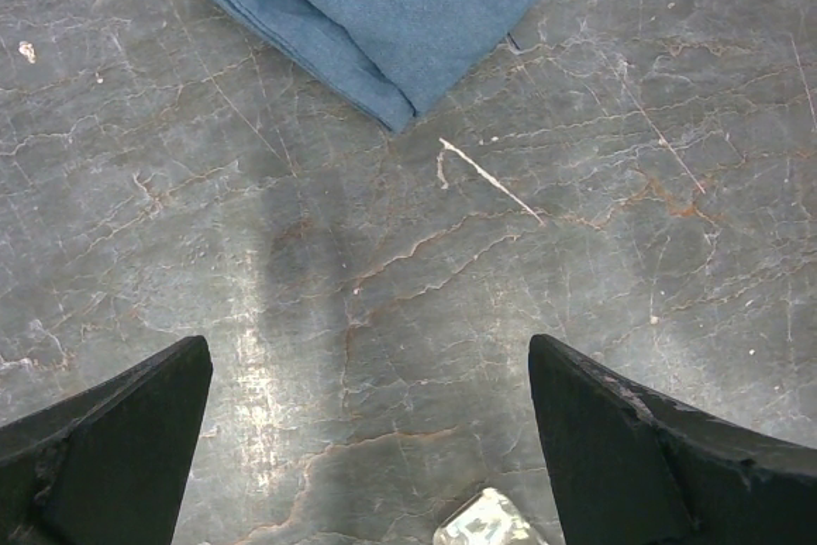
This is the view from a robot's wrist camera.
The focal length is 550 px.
What's the horizontal offset of the blue cloth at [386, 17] from the tool tip in this view (cm)?
right by 0.9
Determine the axial distance between the fingertips and the blue cloth. Measure in cm. Leave out the unit.
15.6
